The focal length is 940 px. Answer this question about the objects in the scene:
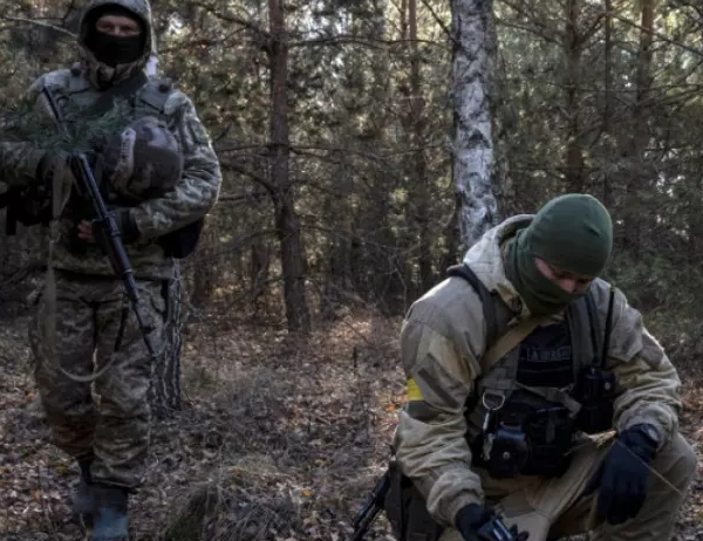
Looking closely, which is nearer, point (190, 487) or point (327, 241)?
point (190, 487)

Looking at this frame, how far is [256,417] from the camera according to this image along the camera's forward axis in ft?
21.6

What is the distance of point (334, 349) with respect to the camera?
10.5 metres

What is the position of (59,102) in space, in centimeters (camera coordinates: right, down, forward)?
(-133, -76, 435)

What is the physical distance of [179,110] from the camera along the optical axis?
4.51 m

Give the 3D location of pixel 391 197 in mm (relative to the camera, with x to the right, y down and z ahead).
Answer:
(517, -931, 12109)

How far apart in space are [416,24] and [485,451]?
1427cm

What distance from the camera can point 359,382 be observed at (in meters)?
7.44

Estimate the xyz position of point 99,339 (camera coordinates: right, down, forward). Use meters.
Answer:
(-1.18, 0.32, 4.38)

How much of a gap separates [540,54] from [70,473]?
10898mm

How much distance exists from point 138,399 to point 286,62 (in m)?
7.99

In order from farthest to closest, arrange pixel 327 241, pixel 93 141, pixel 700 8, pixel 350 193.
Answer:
pixel 327 241 → pixel 350 193 → pixel 700 8 → pixel 93 141

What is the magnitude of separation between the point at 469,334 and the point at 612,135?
9.07m

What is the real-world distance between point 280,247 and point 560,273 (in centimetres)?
885

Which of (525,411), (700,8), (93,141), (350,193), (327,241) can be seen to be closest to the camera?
(525,411)

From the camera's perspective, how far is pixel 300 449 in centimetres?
590

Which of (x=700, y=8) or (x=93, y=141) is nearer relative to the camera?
(x=93, y=141)

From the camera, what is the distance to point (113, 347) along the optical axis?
434cm

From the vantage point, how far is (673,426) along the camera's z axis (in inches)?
129

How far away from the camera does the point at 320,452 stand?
5871mm

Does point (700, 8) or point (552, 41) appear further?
point (552, 41)

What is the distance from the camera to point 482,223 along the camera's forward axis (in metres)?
6.09

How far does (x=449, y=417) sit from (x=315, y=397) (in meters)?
4.42
